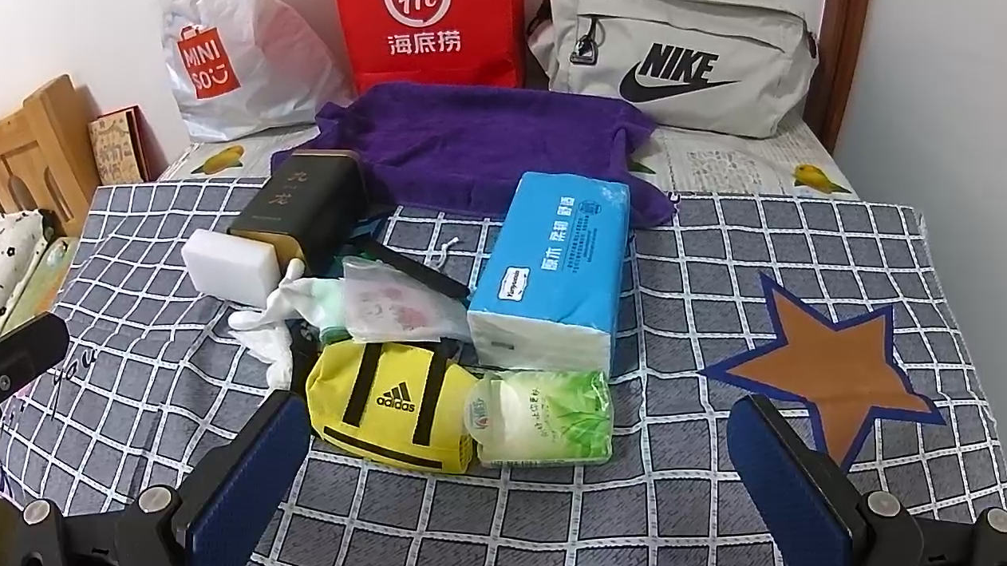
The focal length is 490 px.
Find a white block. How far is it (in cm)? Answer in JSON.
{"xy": [227, 267], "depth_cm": 34.2}
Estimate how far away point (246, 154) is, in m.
0.571
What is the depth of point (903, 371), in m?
0.282
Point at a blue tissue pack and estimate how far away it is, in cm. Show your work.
Position in the image: (546, 296)
Opposite edges: (485, 264), (620, 282)
Size in pixels = sqrt((620 - 485)^2 + (282 - 264)^2) = 136 px
Actual size: about 8.7 cm
Depth = focal length * actual size / size in pixels = 490 * 8.7 / 136 = 31.3 cm
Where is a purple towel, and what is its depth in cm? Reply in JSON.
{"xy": [453, 148], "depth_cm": 53.4}
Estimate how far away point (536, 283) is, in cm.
30.2
